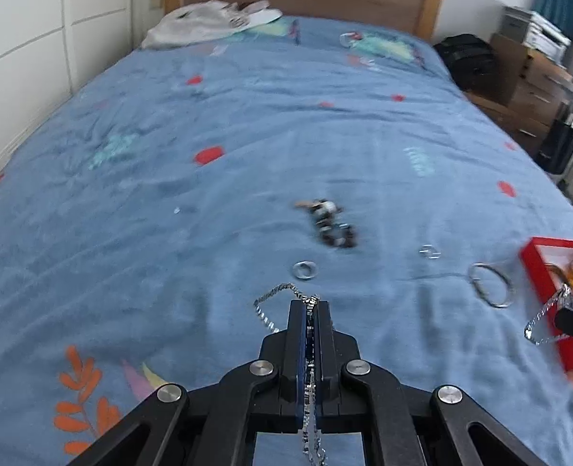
Need depth of the bed at (207, 122) from the camera. Use m. Answer in JSON. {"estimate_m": 0.489}
Need depth of the surface at (204, 335) from the camera. Use m. Answer in JSON. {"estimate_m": 0.241}
Need depth of the surface at (511, 163) from the camera. Use m. Answer in JSON. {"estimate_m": 0.554}
Need depth of the surface at (559, 230) from the camera. Use m. Answer in JSON. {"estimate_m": 0.384}
Need depth of the surface at (347, 236) from the camera. Use m. Answer in JSON. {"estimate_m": 0.326}
